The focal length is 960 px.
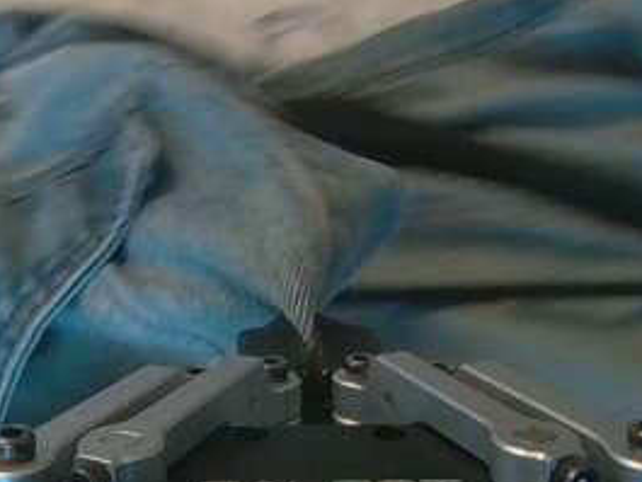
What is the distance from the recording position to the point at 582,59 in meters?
0.54

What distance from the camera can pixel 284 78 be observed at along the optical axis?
0.50 m

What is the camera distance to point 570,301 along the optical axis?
1.358 ft

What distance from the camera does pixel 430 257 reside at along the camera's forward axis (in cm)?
42.4

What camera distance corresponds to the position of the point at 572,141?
490 mm

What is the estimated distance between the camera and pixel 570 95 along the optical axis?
0.51 meters

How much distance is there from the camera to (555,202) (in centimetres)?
45.5

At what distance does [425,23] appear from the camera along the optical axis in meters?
0.54
